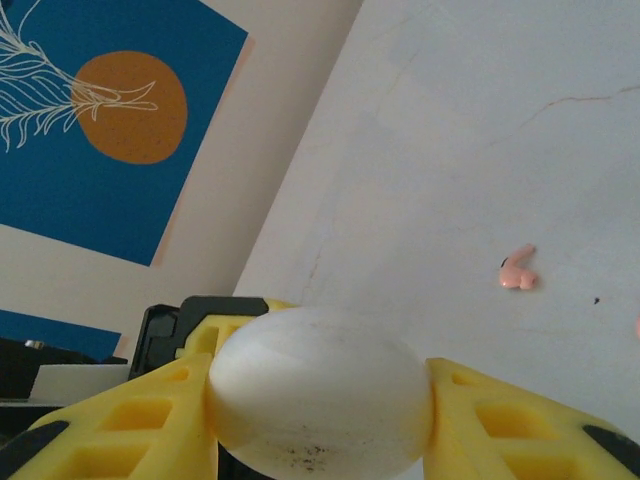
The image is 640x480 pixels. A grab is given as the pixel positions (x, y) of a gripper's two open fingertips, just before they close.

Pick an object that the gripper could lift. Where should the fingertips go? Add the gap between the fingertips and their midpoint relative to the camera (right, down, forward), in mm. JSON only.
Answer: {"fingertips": [[504, 252], [547, 289]], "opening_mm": 41, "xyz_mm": [136, 20, 257]}

